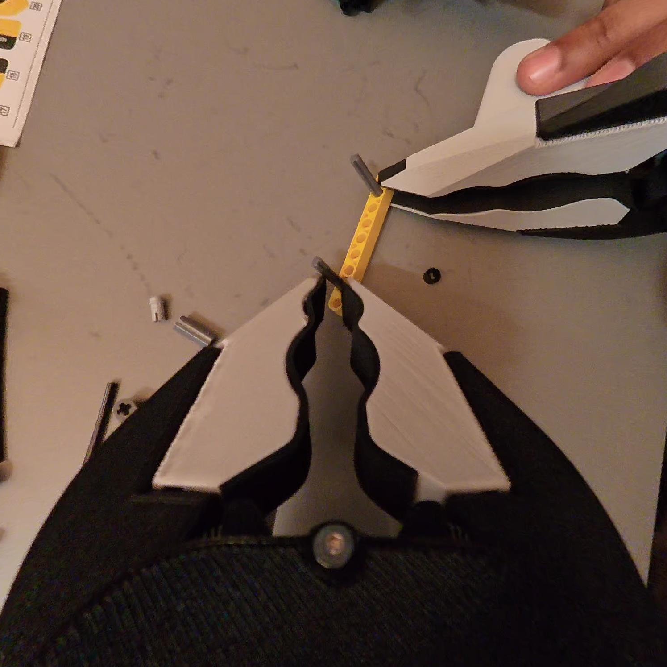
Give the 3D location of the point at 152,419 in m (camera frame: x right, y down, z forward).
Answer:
(-0.038, 0.018, 0.077)

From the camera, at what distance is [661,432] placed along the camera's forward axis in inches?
7.05

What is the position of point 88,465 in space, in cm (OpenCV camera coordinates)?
(-4.6, 2.5, 7.0)

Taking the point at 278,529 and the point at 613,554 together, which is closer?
the point at 613,554

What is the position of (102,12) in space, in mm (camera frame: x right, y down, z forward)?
(-111, -155, 168)

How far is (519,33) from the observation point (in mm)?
210

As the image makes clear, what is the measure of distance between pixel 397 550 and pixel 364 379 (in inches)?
2.38

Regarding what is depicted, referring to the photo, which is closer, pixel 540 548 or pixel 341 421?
pixel 540 548

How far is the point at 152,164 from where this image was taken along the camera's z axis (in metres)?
0.161

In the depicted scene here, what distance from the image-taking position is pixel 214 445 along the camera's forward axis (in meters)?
0.072

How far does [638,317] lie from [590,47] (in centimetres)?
13.9

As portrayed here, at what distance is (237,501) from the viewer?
0.063 metres

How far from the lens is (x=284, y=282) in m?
0.162

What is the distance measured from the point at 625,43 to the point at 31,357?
0.769ft

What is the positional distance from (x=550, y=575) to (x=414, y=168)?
0.455 ft

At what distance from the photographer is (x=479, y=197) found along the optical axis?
15.7 centimetres

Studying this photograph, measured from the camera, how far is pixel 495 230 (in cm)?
18.5

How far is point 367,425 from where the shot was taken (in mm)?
76

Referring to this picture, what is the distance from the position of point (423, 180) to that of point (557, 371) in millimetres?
114

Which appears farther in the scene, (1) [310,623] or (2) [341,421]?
(2) [341,421]

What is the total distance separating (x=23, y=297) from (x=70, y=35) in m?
0.127
